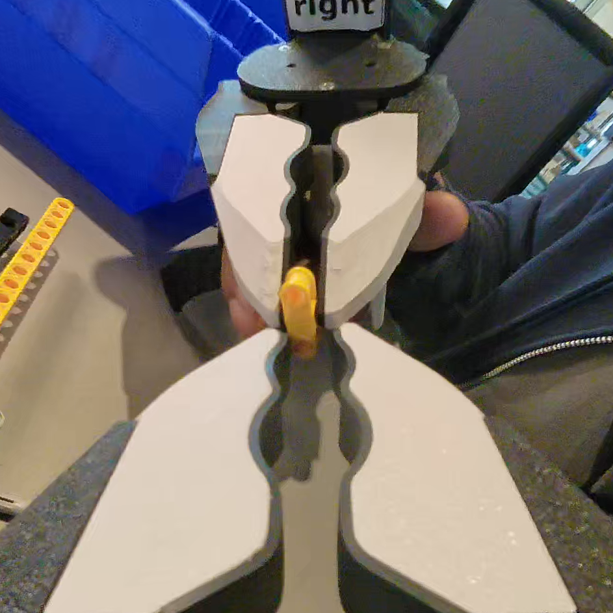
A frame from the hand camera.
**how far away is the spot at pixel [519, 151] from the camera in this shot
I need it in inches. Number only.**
32

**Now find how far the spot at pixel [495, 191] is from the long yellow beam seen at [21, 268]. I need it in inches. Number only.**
30

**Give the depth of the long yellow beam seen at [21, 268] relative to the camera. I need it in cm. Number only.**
19

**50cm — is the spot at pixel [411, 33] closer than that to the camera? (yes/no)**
no

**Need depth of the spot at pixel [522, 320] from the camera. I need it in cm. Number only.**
32

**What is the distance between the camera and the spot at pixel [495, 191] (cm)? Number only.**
83

